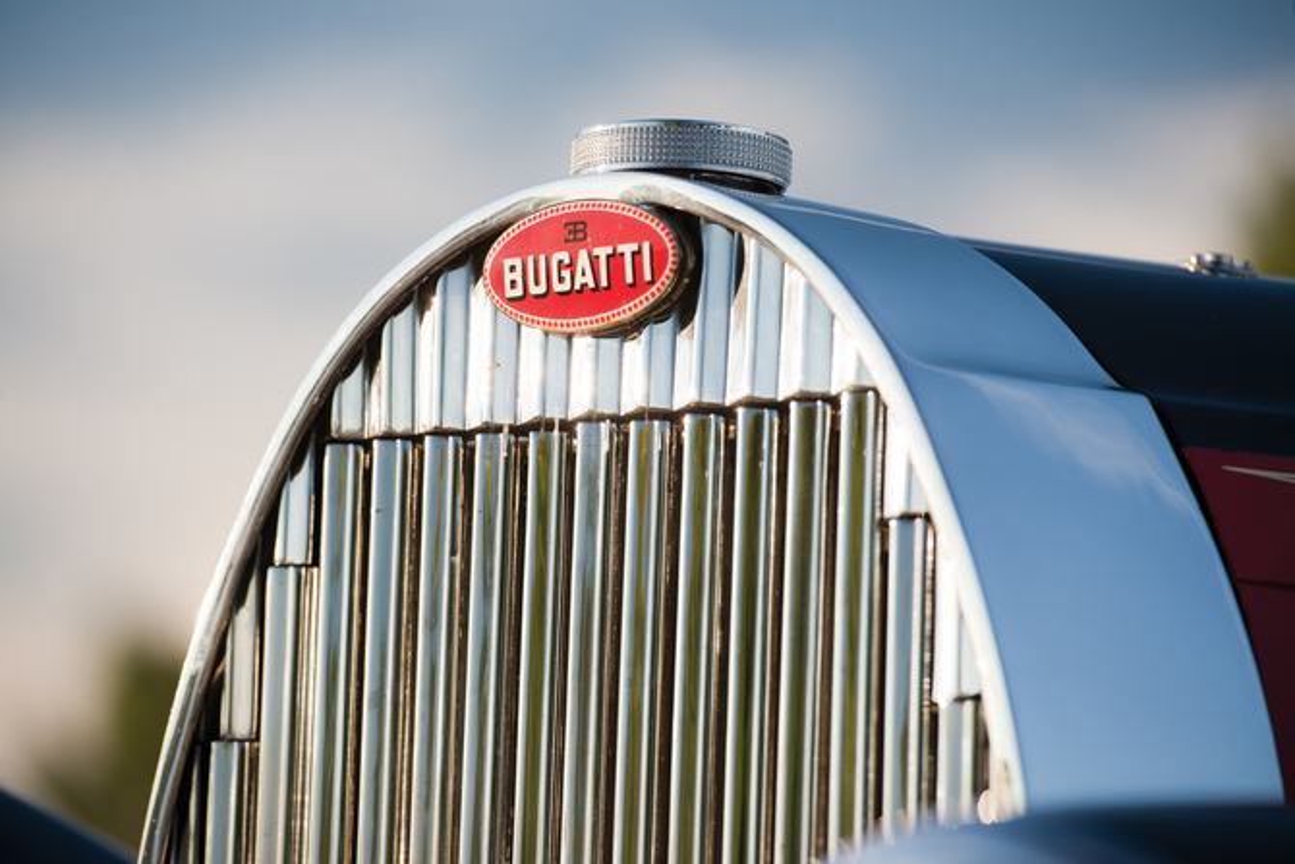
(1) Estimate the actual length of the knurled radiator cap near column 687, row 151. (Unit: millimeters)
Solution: 94 mm
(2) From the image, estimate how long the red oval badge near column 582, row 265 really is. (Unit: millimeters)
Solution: 81 mm
